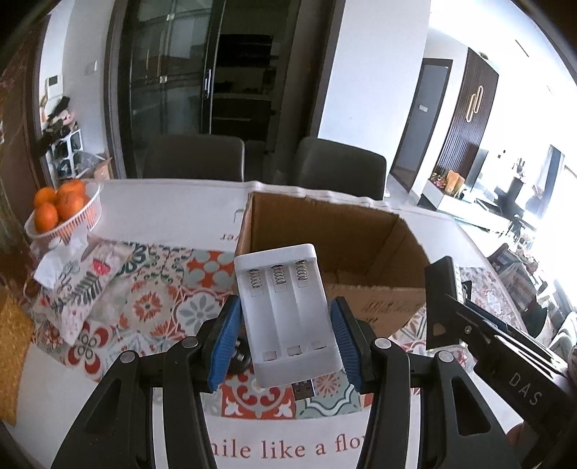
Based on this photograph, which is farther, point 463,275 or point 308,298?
point 463,275

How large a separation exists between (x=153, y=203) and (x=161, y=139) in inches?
10.83

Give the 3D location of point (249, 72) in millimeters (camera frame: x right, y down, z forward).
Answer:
(-543, -2583, 2548)

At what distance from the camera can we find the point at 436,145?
208.9 cm

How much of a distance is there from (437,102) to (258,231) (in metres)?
3.628

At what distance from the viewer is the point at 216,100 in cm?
261.2

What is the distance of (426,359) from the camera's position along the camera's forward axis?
0.068 metres

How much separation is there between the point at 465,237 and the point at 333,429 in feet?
2.609

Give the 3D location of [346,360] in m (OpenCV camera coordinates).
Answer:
(0.027, 0.052, 0.087)

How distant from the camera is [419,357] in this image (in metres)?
0.069

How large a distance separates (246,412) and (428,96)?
13.119ft

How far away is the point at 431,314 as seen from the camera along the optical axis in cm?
12.7

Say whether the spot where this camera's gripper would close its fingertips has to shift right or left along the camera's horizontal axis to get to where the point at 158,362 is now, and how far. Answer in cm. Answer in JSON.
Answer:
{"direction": "left", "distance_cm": 5.0}

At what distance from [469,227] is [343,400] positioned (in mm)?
3162

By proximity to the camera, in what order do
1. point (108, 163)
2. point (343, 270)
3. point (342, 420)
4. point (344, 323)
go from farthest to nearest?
1. point (108, 163)
2. point (343, 270)
3. point (342, 420)
4. point (344, 323)

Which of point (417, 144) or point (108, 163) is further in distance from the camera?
point (417, 144)

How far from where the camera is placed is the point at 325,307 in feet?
0.392

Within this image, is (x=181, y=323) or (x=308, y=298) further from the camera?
(x=181, y=323)

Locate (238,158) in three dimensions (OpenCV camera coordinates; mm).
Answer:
(-148, -271, 642)

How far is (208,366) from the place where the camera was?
0.225 ft

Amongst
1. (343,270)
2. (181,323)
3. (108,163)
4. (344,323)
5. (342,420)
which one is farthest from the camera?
(108,163)

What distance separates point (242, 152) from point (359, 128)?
1006 millimetres

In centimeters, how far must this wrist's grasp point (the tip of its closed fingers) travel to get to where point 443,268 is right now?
12.0

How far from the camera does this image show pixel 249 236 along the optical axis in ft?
1.037

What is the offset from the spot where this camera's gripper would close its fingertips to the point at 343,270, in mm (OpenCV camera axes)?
(106, 12, 272)

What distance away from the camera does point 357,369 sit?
0.071 meters

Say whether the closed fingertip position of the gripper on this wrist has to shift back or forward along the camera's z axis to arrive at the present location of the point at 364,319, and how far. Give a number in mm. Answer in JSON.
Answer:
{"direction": "forward", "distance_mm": 113}
